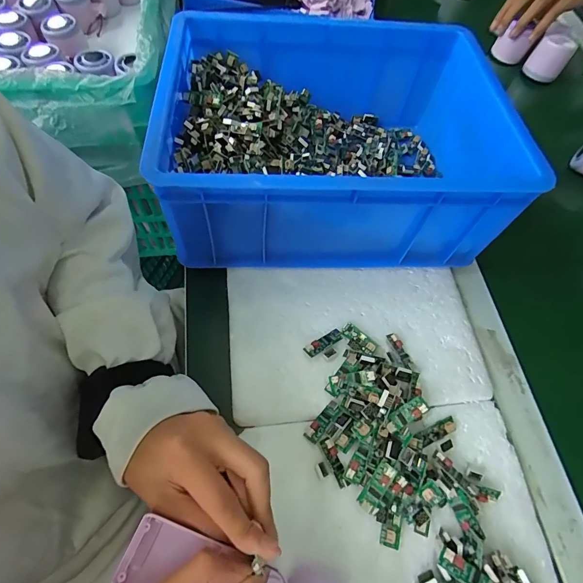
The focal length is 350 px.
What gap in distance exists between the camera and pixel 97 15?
22.91 inches

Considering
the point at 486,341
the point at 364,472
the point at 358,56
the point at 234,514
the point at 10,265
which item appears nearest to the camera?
the point at 234,514

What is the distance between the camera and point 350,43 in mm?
404

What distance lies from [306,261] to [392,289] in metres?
0.098

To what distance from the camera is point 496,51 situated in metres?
0.621

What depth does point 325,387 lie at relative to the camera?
327mm

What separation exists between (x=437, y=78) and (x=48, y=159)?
0.429 metres

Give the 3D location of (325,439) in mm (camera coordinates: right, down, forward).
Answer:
(30, 128, 304)

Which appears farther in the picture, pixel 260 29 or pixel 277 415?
pixel 260 29

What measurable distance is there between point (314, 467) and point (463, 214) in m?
0.261

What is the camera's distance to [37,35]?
53.9 cm

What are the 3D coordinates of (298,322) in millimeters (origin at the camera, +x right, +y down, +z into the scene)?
(7, 31, 355)

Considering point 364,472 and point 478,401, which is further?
point 478,401

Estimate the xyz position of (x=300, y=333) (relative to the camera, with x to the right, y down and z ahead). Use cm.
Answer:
(0.9, 4.2, 35.0)

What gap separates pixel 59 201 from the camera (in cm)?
28.9

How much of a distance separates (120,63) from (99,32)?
0.555 ft

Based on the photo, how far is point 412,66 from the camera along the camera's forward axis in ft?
1.389

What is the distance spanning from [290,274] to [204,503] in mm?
224

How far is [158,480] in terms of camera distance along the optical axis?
237mm

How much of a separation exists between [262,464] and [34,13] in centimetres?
73.2

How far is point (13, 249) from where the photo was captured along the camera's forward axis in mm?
255

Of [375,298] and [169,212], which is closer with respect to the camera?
[169,212]

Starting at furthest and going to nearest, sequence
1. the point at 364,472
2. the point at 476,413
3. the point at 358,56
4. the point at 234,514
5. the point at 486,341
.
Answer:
the point at 358,56, the point at 486,341, the point at 476,413, the point at 364,472, the point at 234,514
